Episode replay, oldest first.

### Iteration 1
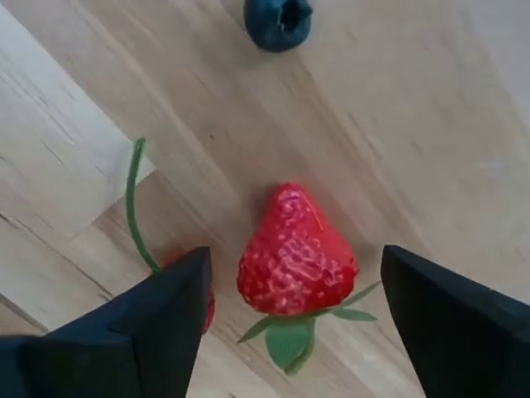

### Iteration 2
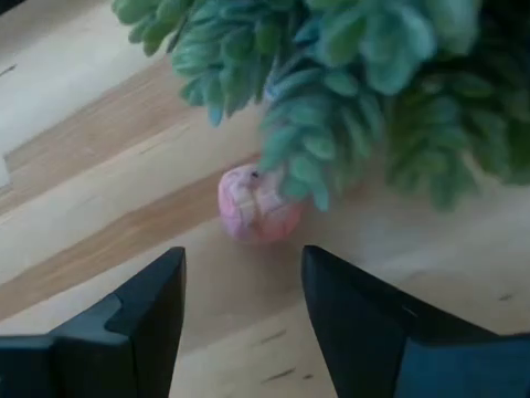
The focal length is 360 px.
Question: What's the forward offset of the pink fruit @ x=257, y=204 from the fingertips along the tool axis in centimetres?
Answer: 1.7

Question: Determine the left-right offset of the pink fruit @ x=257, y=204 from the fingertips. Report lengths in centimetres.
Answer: 0.4 right

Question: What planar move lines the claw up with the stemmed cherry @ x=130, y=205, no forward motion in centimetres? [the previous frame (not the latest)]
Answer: 5.4 left, then 1.4 up

